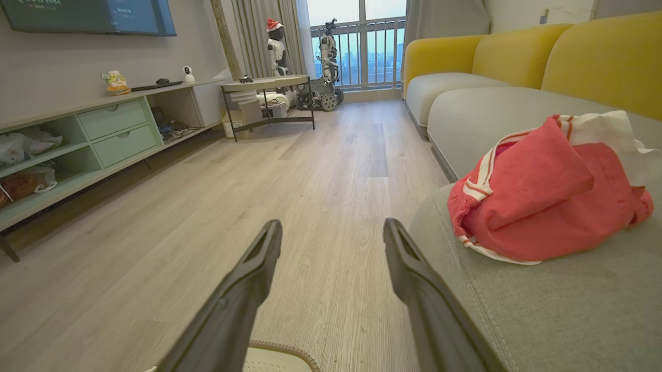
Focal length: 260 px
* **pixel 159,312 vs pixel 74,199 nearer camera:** pixel 159,312
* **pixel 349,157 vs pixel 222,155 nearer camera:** pixel 349,157
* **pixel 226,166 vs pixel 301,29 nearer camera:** pixel 226,166
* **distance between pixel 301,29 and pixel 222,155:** 2.41 m
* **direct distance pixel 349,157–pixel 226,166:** 0.84 m
